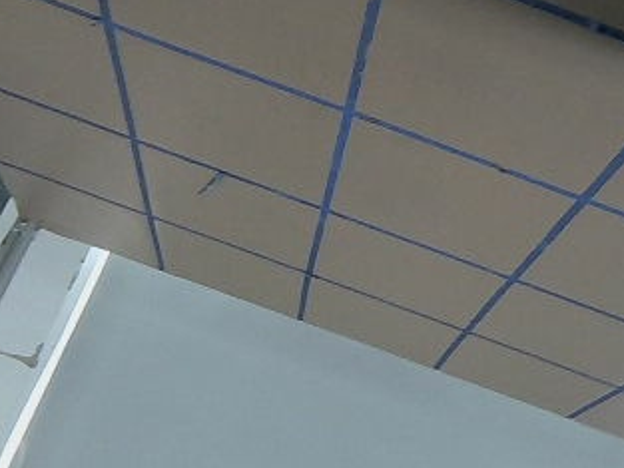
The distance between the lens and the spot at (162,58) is 3.0 feet.
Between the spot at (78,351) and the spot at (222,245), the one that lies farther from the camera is the spot at (78,351).
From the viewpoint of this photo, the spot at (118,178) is 4.1 feet away.
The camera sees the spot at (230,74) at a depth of 2.9 feet.
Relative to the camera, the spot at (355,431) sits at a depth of 8.4 feet.
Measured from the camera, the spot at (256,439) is 8.3 feet away.
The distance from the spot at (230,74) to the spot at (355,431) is 5.9 feet.
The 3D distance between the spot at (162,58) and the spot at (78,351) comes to 5.9 feet.
